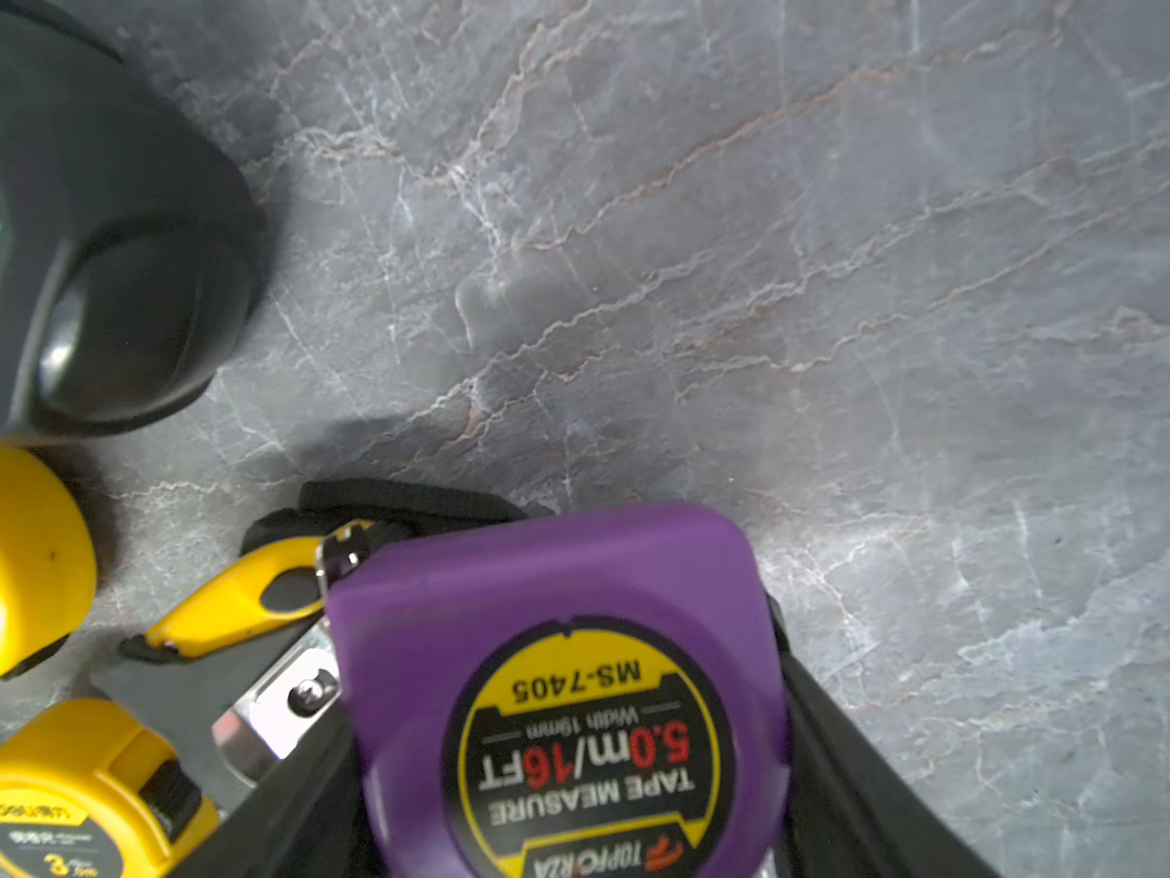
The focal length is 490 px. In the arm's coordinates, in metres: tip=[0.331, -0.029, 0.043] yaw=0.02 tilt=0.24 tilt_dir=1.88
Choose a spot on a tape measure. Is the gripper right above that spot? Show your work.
Tape measure: pixel (81, 803)
Spot straight below the gripper: (574, 708)
Offset right in the image ~ -0.130 m
Offset up in the image ~ -0.048 m
Image right, in the arm's axes = (cos(yaw), sin(yaw)) = (cos(0.02), sin(0.02)) = (1.000, 0.020)
Image up, in the arm's axes = (-sin(yaw), cos(yaw)) = (-0.020, 1.000)
Move = offset right * image right + offset up * image up = -0.130 * (1.000, 0.020) + (-0.048) * (-0.020, 1.000) = (-0.129, -0.051) m
Target = tip + move = (0.331, -0.029) + (-0.129, -0.051) = (0.202, -0.080) m
Length of the move = sqrt((-0.129)**2 + (-0.051)**2) = 0.139 m
Lined up (within 0.02 m)? 0.139 >= 0.02, so no
